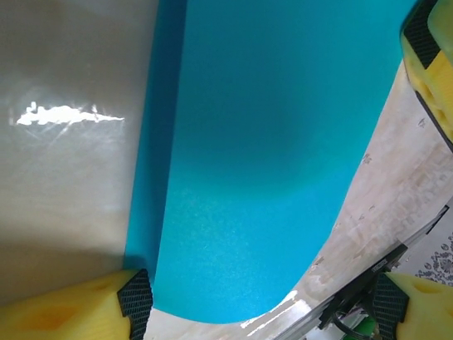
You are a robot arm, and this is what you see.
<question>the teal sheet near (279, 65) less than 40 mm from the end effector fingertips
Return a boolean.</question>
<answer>false</answer>
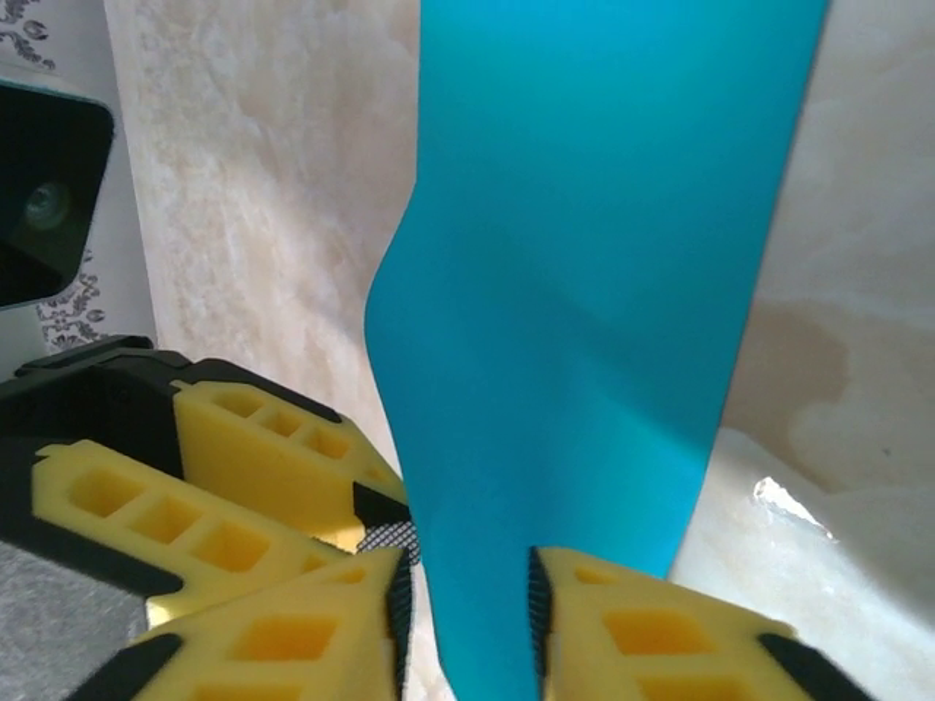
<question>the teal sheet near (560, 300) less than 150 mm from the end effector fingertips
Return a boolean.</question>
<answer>true</answer>
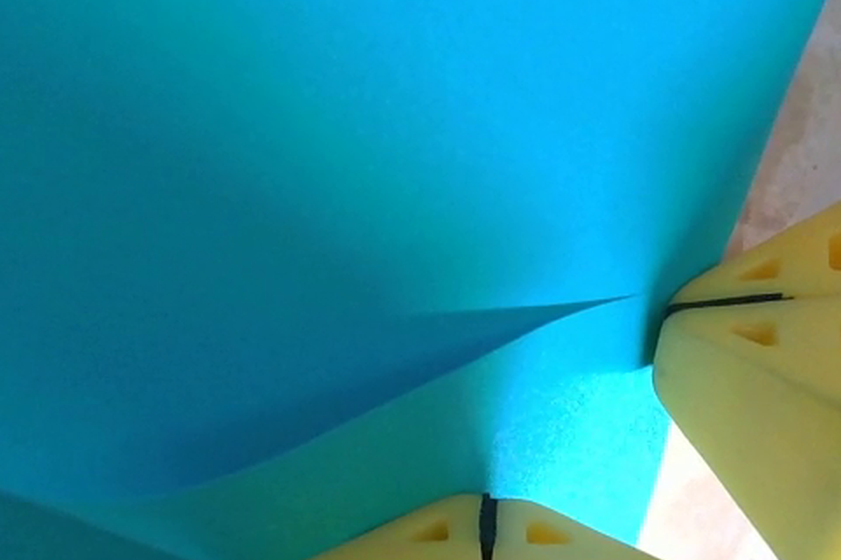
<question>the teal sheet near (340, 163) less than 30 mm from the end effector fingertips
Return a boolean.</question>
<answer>false</answer>
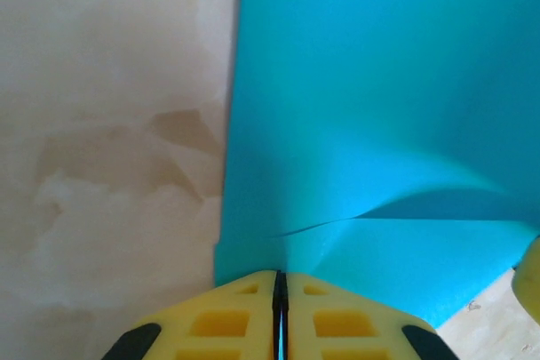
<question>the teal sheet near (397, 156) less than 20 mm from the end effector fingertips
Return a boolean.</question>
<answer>false</answer>
